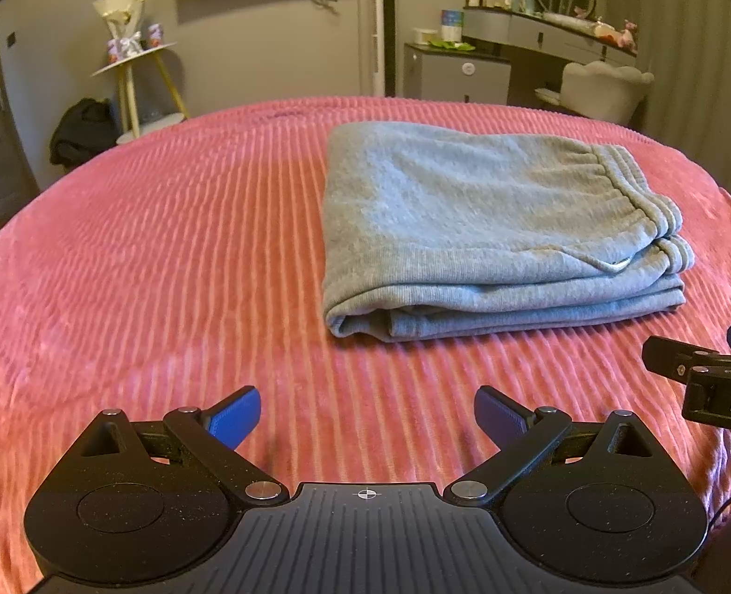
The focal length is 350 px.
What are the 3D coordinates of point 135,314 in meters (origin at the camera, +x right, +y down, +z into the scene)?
(-0.179, 0.012, 0.230)

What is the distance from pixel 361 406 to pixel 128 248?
10.73 inches

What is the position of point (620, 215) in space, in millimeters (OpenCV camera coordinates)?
(219, -72, 238)

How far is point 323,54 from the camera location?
4.733ft

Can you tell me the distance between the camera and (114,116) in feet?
4.188

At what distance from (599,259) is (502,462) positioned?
18.9cm

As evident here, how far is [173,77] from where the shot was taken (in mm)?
1363

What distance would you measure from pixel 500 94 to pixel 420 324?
1.551 m

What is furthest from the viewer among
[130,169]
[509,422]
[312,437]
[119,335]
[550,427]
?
[130,169]

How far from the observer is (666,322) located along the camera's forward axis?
219 mm

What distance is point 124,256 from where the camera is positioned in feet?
0.909

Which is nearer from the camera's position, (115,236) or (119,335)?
(119,335)

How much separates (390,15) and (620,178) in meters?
1.446

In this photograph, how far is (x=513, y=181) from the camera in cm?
29.1

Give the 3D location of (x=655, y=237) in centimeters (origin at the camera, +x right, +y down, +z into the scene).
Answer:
(23.9, -5.1, 21.3)

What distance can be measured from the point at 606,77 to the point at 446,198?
4.790ft

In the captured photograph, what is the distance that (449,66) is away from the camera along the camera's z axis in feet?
3.965

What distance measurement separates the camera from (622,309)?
0.211 metres

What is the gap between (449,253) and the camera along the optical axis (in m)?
0.199

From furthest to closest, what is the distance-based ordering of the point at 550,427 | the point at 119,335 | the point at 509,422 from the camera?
the point at 119,335 > the point at 509,422 > the point at 550,427

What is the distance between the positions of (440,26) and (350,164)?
165.5 cm

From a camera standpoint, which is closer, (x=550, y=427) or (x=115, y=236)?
(x=550, y=427)

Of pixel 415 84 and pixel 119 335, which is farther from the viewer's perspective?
pixel 415 84
